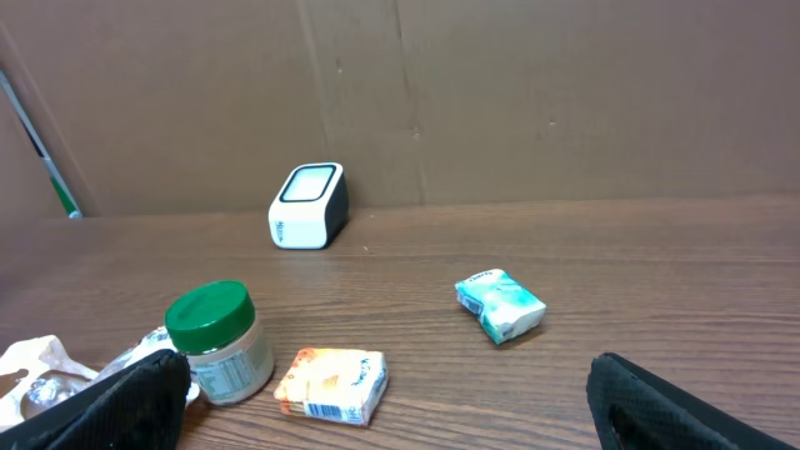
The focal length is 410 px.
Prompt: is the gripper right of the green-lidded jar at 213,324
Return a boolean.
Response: True

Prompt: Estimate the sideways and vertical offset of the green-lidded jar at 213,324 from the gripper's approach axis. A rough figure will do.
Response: Aligning the claw with the green-lidded jar at 213,324 in the gripper frame takes 14 cm left and 12 cm down.

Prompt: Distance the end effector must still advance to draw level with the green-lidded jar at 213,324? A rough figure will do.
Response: Along the gripper's pointing direction, the green-lidded jar at 213,324 lies ahead of the fingertips by 17 cm.

